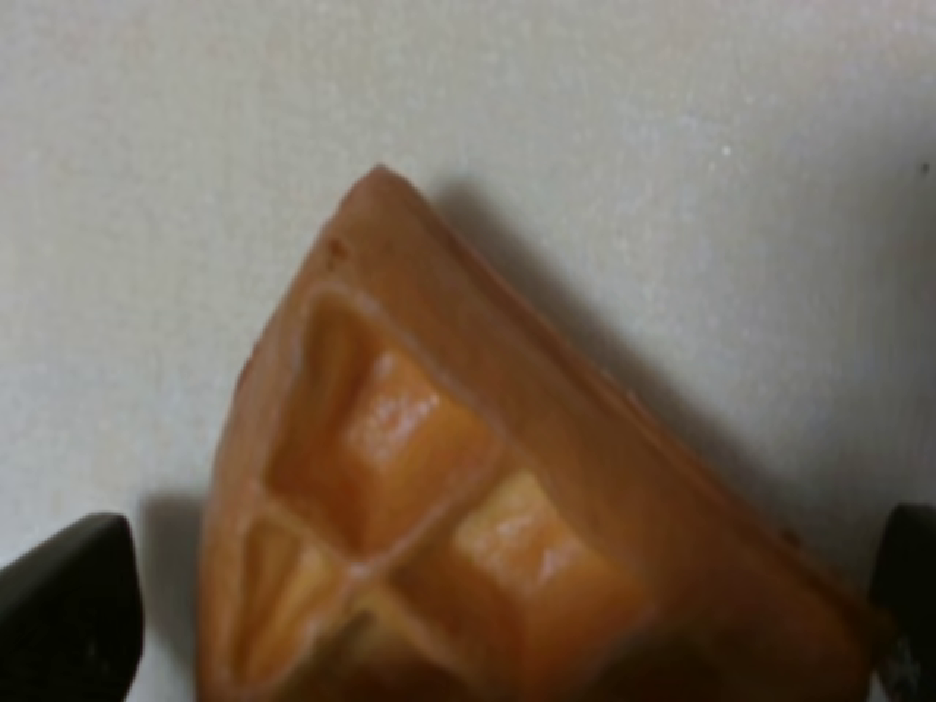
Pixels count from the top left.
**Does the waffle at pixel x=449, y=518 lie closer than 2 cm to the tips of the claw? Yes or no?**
no

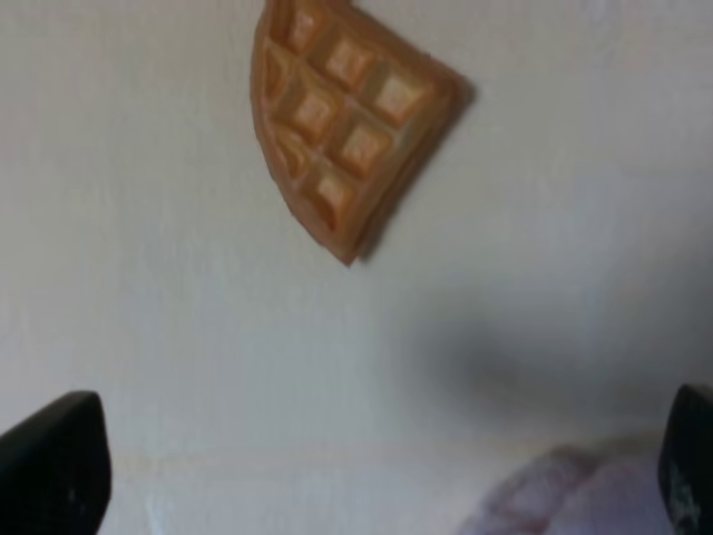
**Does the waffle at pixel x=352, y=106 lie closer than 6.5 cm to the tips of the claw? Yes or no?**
no

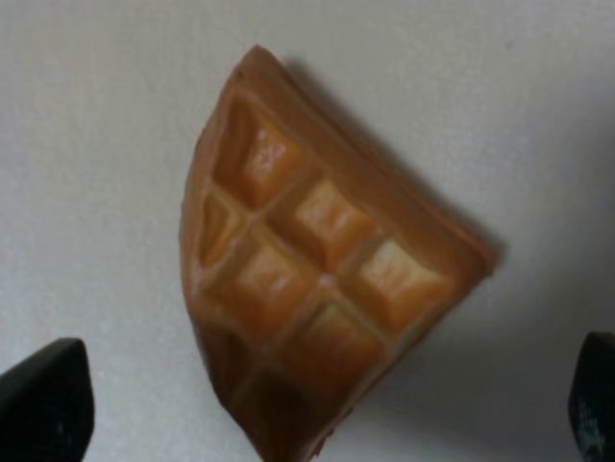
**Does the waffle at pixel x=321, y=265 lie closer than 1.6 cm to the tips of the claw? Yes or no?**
no

